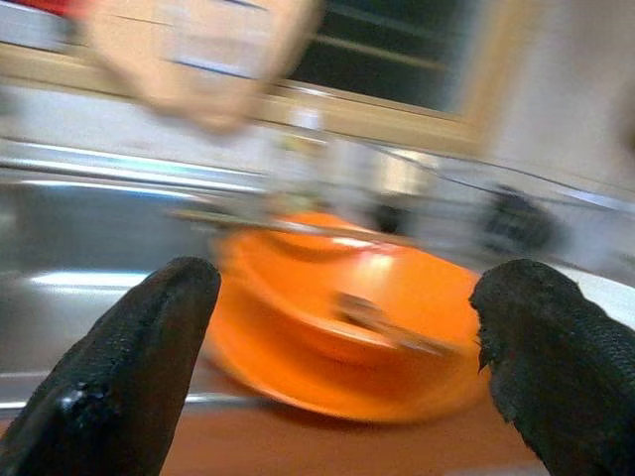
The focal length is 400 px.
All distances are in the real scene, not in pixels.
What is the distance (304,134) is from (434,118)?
1.107 ft

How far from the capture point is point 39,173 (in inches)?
21.85

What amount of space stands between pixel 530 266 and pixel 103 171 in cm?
63.0

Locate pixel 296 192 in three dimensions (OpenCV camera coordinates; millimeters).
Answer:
(-29, -60, 570)

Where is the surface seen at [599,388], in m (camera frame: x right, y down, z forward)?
(0.043, 0.023, 0.061)

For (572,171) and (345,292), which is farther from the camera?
(572,171)

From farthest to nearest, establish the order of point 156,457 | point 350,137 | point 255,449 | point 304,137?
point 350,137 → point 304,137 → point 255,449 → point 156,457

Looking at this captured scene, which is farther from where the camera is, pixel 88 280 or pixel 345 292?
pixel 88 280

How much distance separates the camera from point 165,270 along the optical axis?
88mm

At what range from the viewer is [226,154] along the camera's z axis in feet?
2.169

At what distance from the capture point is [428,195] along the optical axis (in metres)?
0.624

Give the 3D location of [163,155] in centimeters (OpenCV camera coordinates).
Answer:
(-24.7, -12.8, 64.0)

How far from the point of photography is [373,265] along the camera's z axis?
0.374 m

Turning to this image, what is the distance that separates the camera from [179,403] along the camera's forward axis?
80 millimetres

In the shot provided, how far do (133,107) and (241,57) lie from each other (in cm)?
18.5

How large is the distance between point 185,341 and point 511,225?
54.7cm

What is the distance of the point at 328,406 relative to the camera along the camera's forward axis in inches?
8.86

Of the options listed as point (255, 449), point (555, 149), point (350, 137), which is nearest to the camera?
point (255, 449)

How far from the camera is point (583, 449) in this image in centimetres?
6.4

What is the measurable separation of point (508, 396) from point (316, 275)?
0.918 ft

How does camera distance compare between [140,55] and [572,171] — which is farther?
[572,171]

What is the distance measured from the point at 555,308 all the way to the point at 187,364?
0.073 metres

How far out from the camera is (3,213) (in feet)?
1.653
